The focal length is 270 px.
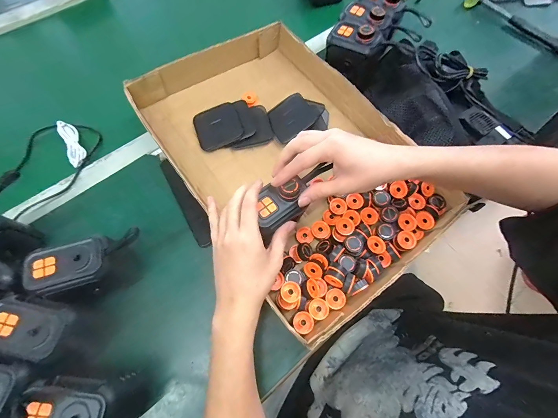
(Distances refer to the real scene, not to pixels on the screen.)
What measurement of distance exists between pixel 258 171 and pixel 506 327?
0.363m

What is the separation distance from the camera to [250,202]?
301 mm

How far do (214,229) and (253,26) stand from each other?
29.88 inches

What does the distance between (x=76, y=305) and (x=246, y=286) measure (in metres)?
0.187

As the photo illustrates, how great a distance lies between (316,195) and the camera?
0.304 metres

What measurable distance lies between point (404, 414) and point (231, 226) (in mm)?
271

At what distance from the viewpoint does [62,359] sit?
0.264 metres

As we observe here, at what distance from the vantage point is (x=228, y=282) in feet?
0.942

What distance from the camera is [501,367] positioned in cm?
23.9

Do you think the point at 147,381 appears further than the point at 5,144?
No

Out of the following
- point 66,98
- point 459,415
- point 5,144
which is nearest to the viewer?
point 459,415

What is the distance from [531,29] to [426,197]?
506 mm

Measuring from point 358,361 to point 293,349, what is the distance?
118 mm

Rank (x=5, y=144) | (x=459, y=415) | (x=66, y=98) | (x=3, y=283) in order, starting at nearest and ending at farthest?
(x=459, y=415) → (x=3, y=283) → (x=5, y=144) → (x=66, y=98)

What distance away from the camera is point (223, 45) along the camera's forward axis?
455 mm

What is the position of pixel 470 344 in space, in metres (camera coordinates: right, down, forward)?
(0.208, 0.147, 0.291)

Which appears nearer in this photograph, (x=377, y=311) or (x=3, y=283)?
(x=3, y=283)

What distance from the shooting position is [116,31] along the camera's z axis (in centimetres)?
73.6

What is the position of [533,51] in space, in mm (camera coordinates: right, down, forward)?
(537, -332, 565)

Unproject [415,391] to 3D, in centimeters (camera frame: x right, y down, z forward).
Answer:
(14.6, 19.4, 28.6)

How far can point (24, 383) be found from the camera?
255 millimetres

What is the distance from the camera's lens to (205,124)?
44.5cm

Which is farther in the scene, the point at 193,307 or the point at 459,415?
the point at 193,307
